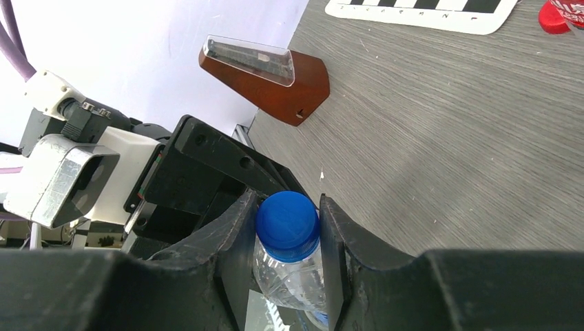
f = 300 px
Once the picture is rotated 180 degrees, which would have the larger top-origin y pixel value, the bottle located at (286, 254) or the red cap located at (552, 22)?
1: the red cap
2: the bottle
1: the red cap
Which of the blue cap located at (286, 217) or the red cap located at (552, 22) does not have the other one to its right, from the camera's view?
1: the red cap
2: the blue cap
1: the red cap
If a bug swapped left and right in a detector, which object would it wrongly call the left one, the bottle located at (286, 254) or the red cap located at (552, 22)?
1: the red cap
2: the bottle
1: the red cap
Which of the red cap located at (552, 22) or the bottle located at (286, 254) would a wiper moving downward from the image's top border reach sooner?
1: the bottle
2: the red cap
2: the red cap
